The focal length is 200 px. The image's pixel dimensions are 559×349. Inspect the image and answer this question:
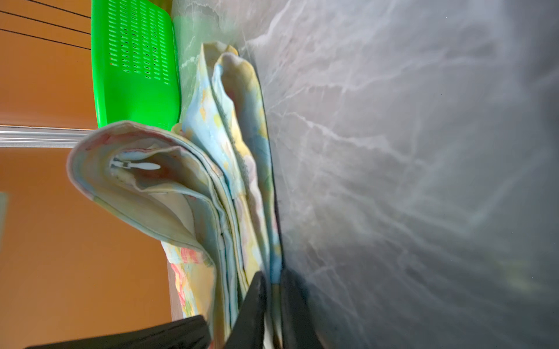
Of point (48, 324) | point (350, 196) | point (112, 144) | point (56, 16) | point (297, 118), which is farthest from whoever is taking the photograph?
point (48, 324)

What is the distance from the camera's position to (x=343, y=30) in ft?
0.218

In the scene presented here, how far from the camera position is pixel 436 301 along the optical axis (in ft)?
0.158

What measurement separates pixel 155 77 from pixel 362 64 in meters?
0.304

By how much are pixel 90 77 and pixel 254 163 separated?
611 mm

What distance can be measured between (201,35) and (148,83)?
11.9 cm

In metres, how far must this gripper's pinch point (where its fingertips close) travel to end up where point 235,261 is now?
0.030

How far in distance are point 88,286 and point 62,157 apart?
0.368 m

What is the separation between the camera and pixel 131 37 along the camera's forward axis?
0.270 m

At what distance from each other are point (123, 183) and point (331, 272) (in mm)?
126

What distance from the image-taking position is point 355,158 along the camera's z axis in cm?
6.5

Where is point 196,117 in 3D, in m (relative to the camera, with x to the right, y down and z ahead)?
(-0.047, -0.029, 0.121)

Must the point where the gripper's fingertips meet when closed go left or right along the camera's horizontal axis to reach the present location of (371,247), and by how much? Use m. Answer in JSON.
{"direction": "right", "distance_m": 0.032}

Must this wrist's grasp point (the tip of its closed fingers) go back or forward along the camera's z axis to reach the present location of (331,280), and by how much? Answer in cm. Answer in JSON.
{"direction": "back", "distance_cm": 1.9}

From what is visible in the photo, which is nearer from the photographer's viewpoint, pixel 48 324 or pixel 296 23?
pixel 296 23

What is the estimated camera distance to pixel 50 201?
55.3cm

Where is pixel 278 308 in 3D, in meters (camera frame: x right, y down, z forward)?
(0.003, 0.061, 0.092)

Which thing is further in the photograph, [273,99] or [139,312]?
[139,312]

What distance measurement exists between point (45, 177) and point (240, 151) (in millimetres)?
788

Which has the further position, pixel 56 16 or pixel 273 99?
pixel 56 16

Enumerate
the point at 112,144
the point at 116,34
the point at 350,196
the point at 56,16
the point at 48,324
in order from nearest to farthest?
1. the point at 350,196
2. the point at 112,144
3. the point at 116,34
4. the point at 56,16
5. the point at 48,324

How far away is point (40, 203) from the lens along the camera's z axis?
1.776 feet

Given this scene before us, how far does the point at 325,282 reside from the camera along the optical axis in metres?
0.077

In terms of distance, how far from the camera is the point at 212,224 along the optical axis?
0.125 m

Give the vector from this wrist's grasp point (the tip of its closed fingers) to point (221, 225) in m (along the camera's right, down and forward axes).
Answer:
(-0.030, -0.018, 0.026)

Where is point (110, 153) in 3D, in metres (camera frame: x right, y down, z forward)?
(-0.096, -0.009, 0.116)

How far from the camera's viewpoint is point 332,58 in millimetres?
70
